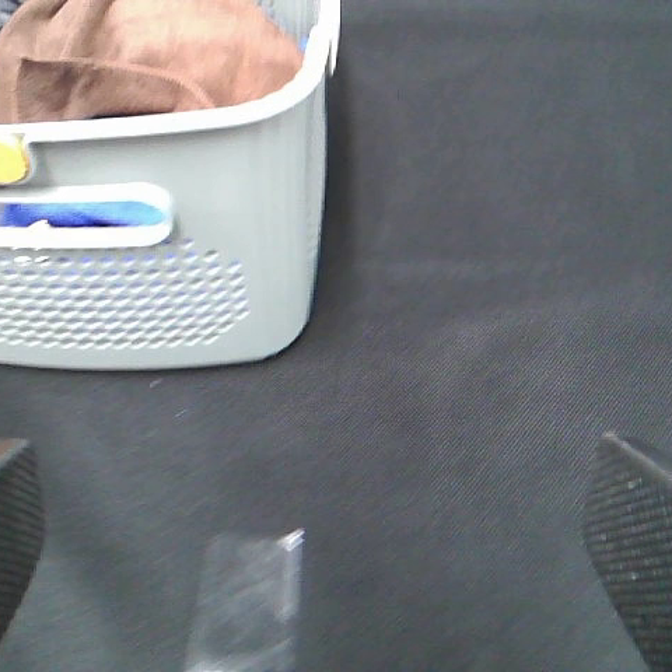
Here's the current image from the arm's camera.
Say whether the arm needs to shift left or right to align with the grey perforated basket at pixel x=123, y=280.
Going by the photo, left.

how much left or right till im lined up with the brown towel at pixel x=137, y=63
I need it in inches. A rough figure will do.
4in to the left to line up with the brown towel at pixel x=137, y=63.

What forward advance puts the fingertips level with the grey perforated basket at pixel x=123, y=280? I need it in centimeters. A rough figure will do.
23cm ahead.

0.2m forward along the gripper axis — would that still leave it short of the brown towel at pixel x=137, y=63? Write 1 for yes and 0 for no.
1

